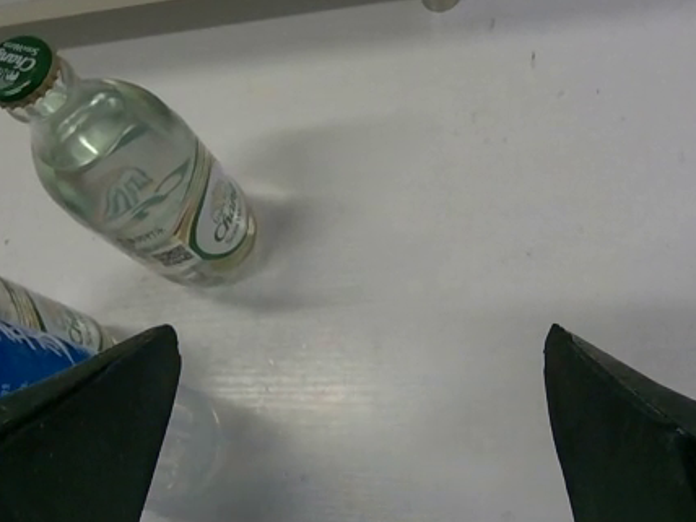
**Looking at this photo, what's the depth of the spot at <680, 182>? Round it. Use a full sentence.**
The estimated depth of the spot at <680, 182> from the camera is 32 centimeters.

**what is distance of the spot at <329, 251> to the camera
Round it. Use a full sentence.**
The depth at the spot at <329, 251> is 36 centimeters.

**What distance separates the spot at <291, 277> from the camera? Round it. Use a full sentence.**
In camera coordinates, the spot at <291, 277> has a depth of 36 centimeters.

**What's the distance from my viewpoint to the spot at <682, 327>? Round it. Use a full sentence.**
The spot at <682, 327> appears at a camera distance of 30 centimeters.

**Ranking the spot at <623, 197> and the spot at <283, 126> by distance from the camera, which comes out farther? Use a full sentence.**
As for the spot at <623, 197> and the spot at <283, 126>, the farther away is the spot at <283, 126>.

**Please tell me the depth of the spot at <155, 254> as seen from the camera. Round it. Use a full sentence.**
Measured from the camera, the spot at <155, 254> is 30 centimeters away.

